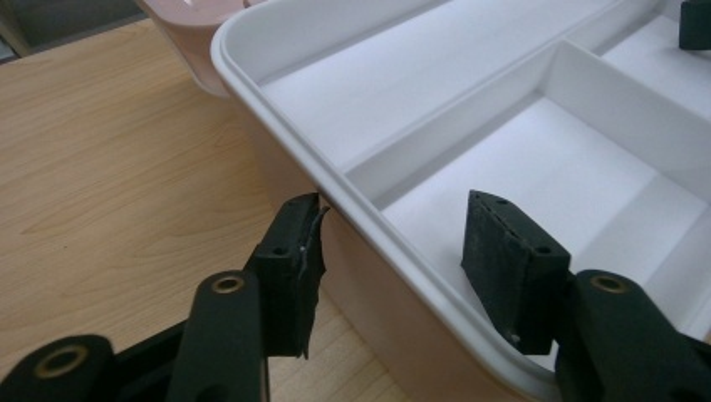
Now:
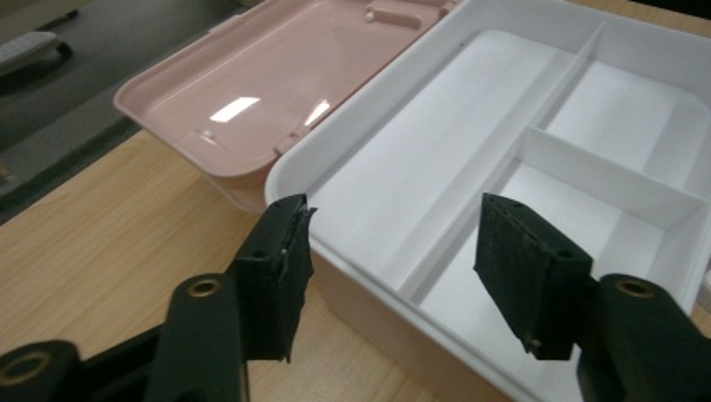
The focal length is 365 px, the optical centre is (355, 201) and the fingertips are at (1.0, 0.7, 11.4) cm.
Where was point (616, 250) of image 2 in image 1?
[634, 222]
